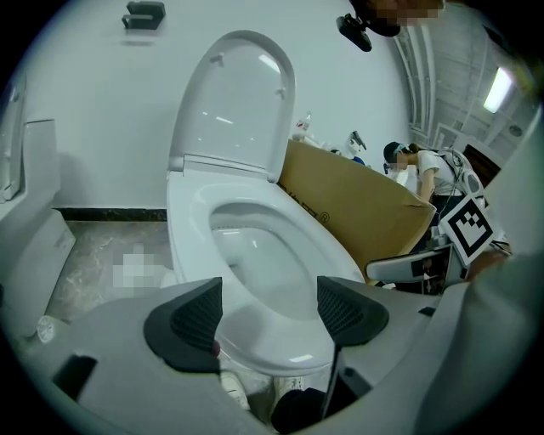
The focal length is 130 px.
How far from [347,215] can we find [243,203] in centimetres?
28.9

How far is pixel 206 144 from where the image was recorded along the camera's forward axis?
337mm

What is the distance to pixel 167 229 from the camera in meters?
0.644

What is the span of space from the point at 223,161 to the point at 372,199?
442 mm

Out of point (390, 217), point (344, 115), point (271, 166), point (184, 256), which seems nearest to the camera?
point (184, 256)

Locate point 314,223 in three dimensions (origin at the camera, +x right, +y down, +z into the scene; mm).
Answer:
(118, 20, 347)

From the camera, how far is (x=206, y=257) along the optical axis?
6.04 inches

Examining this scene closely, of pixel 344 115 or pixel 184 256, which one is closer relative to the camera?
pixel 184 256

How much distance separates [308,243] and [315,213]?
12.4cm

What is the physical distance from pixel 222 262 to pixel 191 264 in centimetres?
3.8

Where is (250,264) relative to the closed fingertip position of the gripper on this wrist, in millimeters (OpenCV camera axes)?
(-84, 122, 334)

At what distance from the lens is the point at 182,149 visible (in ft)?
0.974

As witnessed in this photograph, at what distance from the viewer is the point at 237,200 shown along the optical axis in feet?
1.083

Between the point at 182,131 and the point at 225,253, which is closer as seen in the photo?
the point at 182,131

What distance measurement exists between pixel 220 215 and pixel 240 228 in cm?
11.3

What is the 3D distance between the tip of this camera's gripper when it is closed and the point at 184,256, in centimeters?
12.1

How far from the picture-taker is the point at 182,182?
25.9 centimetres

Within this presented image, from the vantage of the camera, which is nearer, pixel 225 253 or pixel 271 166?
pixel 225 253

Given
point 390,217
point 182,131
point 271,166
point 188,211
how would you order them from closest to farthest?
point 188,211 → point 390,217 → point 182,131 → point 271,166

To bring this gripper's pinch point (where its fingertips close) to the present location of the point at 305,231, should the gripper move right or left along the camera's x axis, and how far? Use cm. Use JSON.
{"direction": "right", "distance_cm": 8.1}

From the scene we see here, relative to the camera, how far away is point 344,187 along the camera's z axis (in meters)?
0.333

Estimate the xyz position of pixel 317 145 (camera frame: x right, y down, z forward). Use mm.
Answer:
(207, -318, 521)

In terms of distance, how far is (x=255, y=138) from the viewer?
421 millimetres

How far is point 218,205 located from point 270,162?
305 mm

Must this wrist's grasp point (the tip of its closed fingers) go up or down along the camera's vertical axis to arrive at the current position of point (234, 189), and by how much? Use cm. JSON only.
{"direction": "up", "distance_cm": 12.5}

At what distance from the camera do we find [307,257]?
325mm

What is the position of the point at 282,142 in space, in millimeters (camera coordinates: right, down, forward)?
(43, -285, 456)
